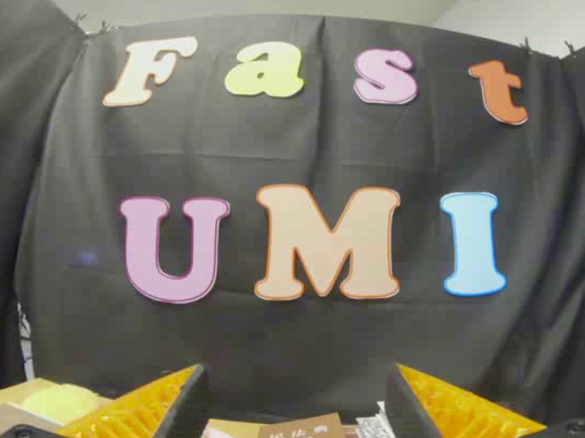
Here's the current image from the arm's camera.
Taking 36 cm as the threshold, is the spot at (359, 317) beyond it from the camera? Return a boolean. True
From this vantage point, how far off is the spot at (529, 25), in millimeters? Approximately 1069 mm
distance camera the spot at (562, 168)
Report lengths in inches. Approximately 32.5 in
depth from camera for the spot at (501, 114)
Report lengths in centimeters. Approximately 93.1 cm
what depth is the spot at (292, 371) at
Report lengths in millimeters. Approximately 834 mm
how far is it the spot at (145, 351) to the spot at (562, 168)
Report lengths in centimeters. Approximately 134.3 cm
